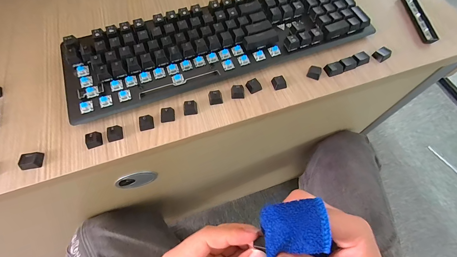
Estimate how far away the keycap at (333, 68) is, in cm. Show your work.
Opposite edges: (325, 72), (342, 66)
Physical size ≈ 2.6 cm
Size in pixels = √((342 - 325)² + (72 - 66)²) = 18 px
Focal length ≈ 220 px
Distance from the camera = focal length × physical size / size in pixels = 220 × 2.6 / 18 = 31.8 cm
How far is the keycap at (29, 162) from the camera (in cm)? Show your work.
Opposite edges: (17, 163), (43, 158)
Physical size ≈ 3.1 cm
Size in pixels = √((43 - 17)² + (163 - 158)²) = 26 px
Distance from the camera = focal length × physical size / size in pixels = 220 × 3.1 / 26 = 26.2 cm
